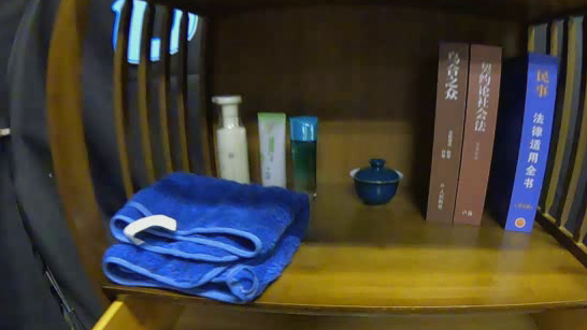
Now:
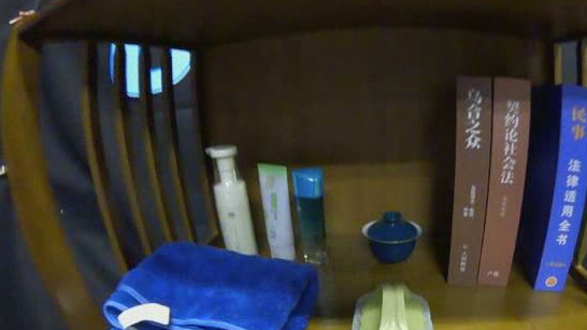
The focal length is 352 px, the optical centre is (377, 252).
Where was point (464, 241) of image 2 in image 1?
[442, 180]
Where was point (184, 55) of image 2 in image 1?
[197, 21]
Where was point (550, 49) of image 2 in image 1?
[526, 30]
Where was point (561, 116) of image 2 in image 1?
[527, 77]
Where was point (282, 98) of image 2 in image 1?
[282, 61]
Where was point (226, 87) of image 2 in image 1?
[232, 50]
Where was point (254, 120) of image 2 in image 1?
[256, 78]
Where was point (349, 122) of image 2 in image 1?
[342, 83]
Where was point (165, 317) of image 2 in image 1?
[171, 225]
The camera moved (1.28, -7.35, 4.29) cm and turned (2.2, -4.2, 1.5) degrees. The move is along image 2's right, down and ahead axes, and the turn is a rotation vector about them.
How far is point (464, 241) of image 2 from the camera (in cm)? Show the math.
Same point in image 1: (442, 180)
Lens distortion: too large to triangulate
Depth by eye ≈ 38.5 cm
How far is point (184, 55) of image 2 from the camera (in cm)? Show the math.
Same point in image 1: (197, 21)
Lens distortion: too large to triangulate
Depth by eye ≈ 38.7 cm
